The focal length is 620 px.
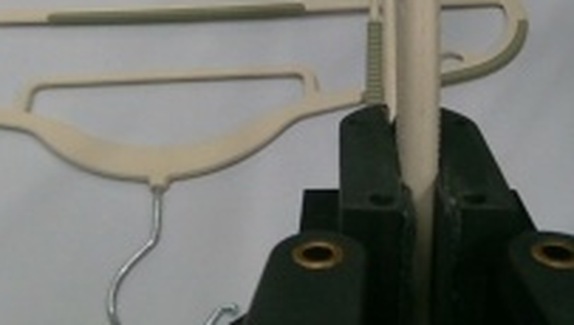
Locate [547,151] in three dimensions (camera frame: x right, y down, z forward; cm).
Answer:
(13.1, -0.6, 29.9)

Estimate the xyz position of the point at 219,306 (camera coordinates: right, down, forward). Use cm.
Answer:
(-2.7, 5.8, 25.8)

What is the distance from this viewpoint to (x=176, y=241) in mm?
277

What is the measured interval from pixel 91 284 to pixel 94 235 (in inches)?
0.90

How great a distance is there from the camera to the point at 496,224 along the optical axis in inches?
2.96

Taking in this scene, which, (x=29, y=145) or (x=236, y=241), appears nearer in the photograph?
(x=236, y=241)

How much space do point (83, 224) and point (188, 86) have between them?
9.2 centimetres

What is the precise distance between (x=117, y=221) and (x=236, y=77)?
0.10m

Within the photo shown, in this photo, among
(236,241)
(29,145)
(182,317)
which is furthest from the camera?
(29,145)

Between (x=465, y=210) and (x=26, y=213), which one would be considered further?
(x=26, y=213)

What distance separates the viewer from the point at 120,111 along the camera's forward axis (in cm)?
32.3

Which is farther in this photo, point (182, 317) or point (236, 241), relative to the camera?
point (236, 241)

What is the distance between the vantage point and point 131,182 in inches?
11.69

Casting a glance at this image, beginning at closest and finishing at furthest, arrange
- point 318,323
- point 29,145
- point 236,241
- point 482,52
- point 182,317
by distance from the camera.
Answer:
1. point 318,323
2. point 182,317
3. point 236,241
4. point 29,145
5. point 482,52

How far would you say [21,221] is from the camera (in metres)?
0.29

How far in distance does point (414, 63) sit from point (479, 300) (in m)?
0.03

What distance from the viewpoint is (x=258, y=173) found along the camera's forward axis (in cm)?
29.7

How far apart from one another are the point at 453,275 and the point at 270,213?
20.9 cm

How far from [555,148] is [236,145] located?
0.526ft

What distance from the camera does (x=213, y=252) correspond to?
0.27 m

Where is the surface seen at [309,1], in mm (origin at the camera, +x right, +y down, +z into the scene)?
(14, -97, 365)

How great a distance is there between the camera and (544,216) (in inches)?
10.91

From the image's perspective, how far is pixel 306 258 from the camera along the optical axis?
0.238 feet
